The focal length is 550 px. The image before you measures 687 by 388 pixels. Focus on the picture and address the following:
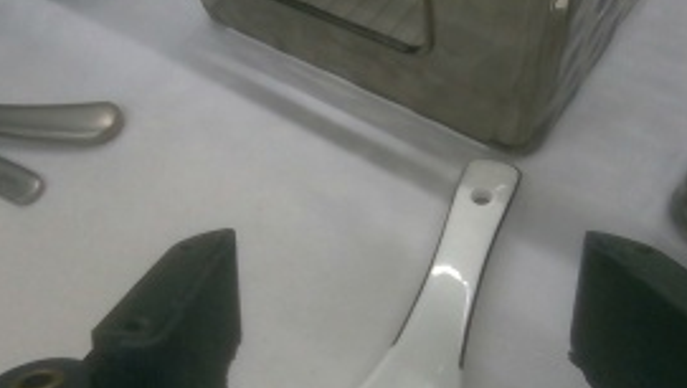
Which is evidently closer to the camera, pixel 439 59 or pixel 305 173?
pixel 439 59

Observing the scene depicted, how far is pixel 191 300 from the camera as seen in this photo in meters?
0.075

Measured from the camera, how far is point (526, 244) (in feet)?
0.533

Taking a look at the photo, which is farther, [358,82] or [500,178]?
[358,82]

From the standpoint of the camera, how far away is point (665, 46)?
0.190 meters

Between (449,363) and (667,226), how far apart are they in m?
0.076

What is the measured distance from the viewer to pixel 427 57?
0.162m

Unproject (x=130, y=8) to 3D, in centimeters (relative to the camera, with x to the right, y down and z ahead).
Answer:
(-9.5, -8.2, 25.2)

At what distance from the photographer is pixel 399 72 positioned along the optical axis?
0.178 metres

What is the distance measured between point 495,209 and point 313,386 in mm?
75

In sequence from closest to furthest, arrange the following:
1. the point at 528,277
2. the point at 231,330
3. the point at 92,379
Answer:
1. the point at 92,379
2. the point at 231,330
3. the point at 528,277

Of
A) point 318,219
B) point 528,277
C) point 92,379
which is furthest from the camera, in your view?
point 318,219

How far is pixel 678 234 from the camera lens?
0.156 metres

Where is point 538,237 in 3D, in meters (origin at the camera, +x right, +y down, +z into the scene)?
(0.058, 0.013, 0.163)

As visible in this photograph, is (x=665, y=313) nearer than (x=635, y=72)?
Yes

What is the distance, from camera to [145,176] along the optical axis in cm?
20.2

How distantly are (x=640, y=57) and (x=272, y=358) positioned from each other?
15.9cm

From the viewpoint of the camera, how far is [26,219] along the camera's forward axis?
201 mm

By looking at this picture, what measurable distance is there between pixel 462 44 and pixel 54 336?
0.152 metres

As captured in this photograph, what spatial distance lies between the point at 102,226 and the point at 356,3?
128mm

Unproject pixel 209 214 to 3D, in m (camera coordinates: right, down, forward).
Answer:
(-0.045, 0.007, 0.188)

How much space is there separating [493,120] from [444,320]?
6.2cm

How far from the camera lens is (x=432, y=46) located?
156 mm
